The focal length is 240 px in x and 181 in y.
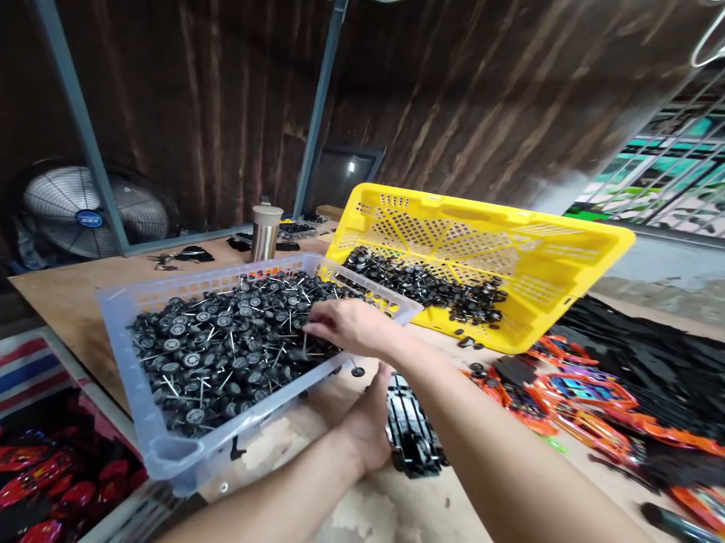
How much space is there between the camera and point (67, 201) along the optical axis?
1.785 feet

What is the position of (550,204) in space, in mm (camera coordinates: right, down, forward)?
(1178, -590, 1853)

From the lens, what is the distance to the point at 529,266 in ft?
2.17

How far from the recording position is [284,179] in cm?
192.3

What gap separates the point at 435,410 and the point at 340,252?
466 mm

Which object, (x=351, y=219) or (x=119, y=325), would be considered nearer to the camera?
(x=119, y=325)

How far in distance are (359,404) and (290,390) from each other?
0.10 metres

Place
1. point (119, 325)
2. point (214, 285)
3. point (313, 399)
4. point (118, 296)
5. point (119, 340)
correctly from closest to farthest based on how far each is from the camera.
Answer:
point (119, 340), point (119, 325), point (118, 296), point (313, 399), point (214, 285)

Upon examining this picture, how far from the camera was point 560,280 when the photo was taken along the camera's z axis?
553mm

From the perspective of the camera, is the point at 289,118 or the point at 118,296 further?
the point at 289,118

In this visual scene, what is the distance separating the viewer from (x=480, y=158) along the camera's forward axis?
1810mm

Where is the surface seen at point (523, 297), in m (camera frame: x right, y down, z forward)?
(0.345, 0.077, 0.629)

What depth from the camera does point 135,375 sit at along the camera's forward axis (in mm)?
180

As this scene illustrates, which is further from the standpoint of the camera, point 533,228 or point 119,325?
point 533,228

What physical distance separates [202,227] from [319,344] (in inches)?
63.61

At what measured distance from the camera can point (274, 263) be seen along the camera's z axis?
48.3cm

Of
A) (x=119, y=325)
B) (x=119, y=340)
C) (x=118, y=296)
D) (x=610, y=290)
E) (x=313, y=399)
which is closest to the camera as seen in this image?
(x=119, y=340)

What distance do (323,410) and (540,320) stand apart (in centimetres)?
47.1

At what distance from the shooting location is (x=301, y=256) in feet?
1.75

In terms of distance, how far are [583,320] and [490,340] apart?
0.38m

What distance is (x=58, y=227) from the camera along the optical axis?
58.5cm

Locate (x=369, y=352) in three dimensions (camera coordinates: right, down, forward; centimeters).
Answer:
(0.4, 10.3, 23.6)

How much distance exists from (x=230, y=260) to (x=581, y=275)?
2.609ft
